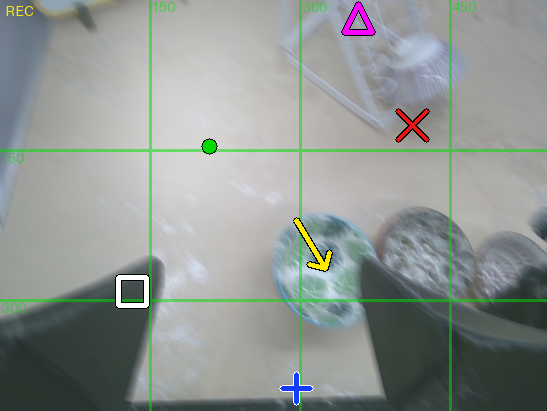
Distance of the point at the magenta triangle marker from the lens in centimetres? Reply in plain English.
Looks like 57.1 cm.
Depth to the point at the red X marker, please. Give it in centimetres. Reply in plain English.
It's roughly 52.6 cm from the lens.
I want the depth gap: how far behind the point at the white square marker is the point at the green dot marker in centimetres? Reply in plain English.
33.9 cm more distance.
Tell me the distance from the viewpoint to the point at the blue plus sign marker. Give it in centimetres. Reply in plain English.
Somewhere near 39.6 cm.
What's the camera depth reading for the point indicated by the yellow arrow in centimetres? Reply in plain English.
41.2 cm.
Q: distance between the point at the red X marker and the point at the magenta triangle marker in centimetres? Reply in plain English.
About 21.5 cm.
